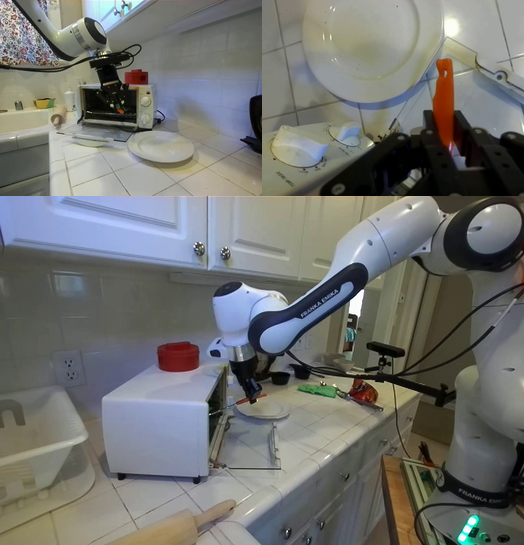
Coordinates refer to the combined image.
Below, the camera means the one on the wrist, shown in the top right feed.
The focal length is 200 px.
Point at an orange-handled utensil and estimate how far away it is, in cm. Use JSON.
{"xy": [444, 90], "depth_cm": 15.9}
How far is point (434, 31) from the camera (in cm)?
26.2
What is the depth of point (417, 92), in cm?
29.2
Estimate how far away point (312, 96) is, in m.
0.327
